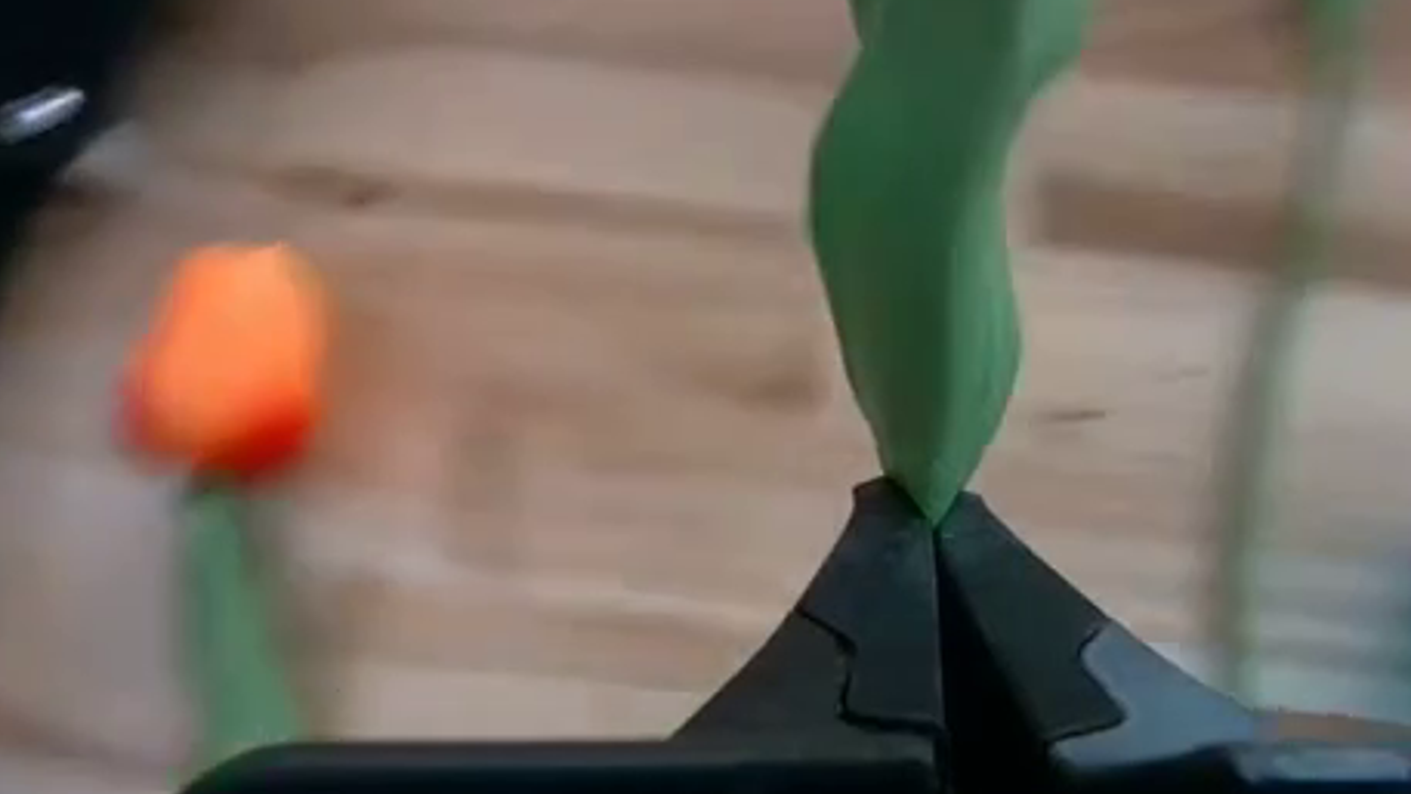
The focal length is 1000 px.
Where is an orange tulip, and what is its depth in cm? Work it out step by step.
Pixel: (220, 384)
Edges: (213, 471), (235, 244)
Apparent size = √((235 − 213)² + (471 − 244)²) = 228 px
Physical size ≈ 4.2 cm
Distance from the camera = focal length × physical size / apparent size = 1000 × 4.2 / 228 = 18.4 cm
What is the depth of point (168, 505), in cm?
20.2
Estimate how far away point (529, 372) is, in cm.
20.9
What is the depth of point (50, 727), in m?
0.189
